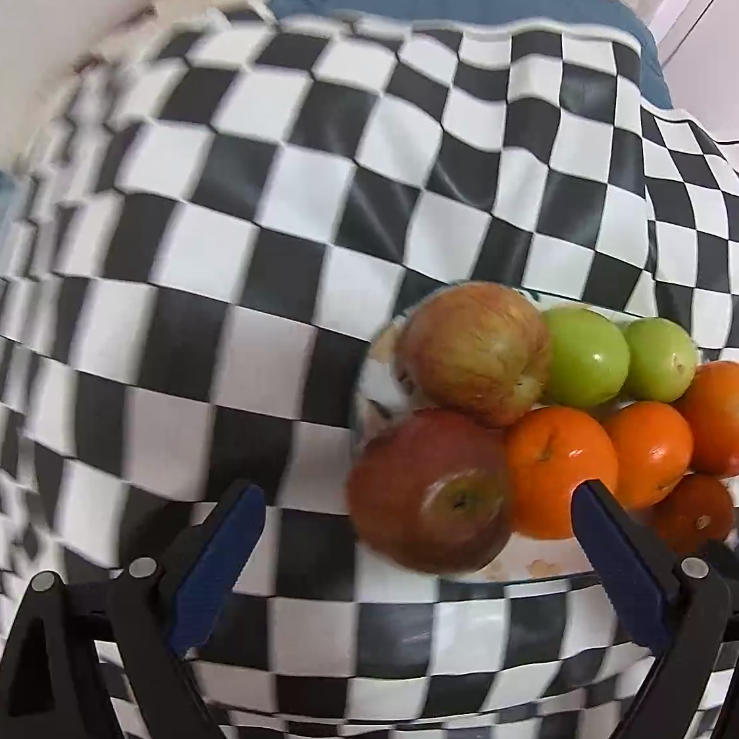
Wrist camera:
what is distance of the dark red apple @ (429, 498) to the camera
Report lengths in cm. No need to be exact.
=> approximately 13 centimeters
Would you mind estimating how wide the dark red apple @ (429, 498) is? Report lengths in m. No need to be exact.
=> approximately 0.06 meters
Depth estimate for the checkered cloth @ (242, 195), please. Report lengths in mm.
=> approximately 173 millimeters
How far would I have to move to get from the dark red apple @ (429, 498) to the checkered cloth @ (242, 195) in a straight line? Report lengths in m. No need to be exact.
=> approximately 0.16 meters
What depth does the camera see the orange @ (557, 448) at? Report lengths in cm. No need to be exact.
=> approximately 17 centimeters
